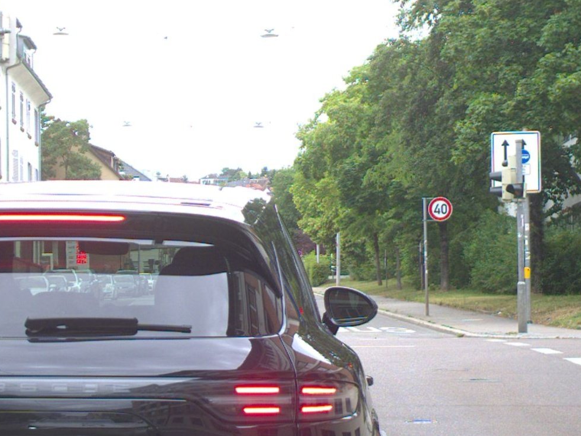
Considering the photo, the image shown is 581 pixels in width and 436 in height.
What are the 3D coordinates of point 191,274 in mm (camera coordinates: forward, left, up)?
(5456, 268, -150)

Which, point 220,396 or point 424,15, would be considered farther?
point 424,15

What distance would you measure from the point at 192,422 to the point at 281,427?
0.79 ft

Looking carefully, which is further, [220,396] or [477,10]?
[477,10]

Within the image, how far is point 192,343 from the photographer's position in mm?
5395

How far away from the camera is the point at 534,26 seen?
143 ft

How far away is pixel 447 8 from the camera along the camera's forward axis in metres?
51.0

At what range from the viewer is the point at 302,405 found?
5.56 meters

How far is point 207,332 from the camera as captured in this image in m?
5.41

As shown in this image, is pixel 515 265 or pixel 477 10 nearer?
pixel 477 10

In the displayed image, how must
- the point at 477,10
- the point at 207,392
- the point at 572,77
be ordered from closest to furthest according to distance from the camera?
the point at 207,392 → the point at 572,77 → the point at 477,10

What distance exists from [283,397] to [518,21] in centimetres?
3956

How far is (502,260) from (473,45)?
26.3 meters

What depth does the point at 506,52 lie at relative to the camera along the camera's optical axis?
4436 centimetres

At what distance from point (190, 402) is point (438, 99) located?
50.6 metres

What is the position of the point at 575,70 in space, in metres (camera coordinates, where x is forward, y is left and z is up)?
(41.92, -5.88, 3.02)

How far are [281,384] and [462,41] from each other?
49094mm

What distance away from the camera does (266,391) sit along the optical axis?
5373 mm

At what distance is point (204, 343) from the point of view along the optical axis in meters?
5.31

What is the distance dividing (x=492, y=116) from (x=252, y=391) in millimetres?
38741

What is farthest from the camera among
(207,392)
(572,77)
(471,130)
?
(471,130)

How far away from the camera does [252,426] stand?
543 centimetres

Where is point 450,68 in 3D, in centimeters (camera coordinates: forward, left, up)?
(5368, -424, 393)
